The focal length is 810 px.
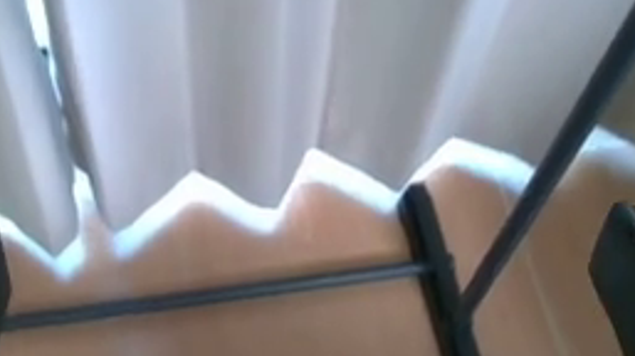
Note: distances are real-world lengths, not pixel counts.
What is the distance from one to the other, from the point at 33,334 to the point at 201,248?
0.782 feet

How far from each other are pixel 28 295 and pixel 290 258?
0.34 metres

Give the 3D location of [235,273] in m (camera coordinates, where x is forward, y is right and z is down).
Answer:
(1.027, -0.106, 0.123)

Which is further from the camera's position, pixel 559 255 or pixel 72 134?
pixel 559 255

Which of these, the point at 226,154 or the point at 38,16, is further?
the point at 226,154

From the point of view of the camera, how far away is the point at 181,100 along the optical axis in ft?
3.01

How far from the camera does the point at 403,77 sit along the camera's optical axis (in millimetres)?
937

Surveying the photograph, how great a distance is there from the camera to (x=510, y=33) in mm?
990

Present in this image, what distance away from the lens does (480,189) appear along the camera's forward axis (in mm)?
1144

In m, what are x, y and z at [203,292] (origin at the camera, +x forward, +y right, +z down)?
(0.991, -0.142, 0.143)

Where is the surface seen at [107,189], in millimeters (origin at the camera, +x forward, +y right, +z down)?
(909, -240, 13)

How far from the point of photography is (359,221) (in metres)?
1.09

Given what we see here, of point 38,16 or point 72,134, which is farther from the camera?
point 72,134

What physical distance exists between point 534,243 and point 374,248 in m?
0.22

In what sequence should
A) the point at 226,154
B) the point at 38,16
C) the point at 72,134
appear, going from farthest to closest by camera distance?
the point at 226,154 > the point at 72,134 > the point at 38,16

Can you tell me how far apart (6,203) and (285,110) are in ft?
1.15

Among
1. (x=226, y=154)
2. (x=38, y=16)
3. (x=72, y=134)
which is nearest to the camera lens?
(x=38, y=16)

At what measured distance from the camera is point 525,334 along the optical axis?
1018mm

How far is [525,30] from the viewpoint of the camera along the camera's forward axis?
3.205 ft

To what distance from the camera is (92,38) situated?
0.73 meters

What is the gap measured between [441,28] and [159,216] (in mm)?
437

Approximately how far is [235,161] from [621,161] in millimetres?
567

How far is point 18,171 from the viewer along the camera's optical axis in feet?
2.81
